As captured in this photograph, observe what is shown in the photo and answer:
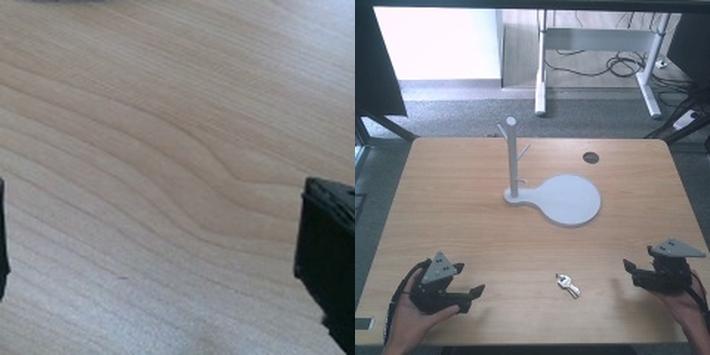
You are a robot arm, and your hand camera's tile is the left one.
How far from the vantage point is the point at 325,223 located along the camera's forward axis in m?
0.092

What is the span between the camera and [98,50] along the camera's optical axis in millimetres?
203

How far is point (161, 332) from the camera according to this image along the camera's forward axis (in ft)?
0.462

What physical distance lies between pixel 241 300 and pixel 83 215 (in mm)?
58

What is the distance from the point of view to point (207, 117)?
0.624ft

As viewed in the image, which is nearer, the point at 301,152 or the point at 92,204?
the point at 92,204

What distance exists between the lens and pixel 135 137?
18.0 centimetres

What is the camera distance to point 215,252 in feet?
0.519

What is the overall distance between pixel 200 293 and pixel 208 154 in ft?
0.179

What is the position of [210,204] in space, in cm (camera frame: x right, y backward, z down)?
(1.1, -16.8, 0.9)

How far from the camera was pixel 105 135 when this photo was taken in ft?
0.584

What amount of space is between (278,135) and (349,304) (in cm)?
11.2

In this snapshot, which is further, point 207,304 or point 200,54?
point 200,54

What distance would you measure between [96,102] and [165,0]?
0.074m

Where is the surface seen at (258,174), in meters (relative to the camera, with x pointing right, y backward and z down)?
(0.029, -0.179, -0.001)

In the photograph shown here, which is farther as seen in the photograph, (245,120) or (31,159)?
(245,120)

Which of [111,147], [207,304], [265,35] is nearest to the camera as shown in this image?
[207,304]

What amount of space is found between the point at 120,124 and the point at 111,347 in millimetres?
84

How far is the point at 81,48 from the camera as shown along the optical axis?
20.3 cm

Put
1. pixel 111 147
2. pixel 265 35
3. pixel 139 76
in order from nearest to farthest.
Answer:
pixel 111 147 → pixel 139 76 → pixel 265 35

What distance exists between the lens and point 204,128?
0.187m

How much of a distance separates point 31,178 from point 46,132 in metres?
0.021

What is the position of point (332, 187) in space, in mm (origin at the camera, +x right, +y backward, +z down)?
(30, -96, 2)
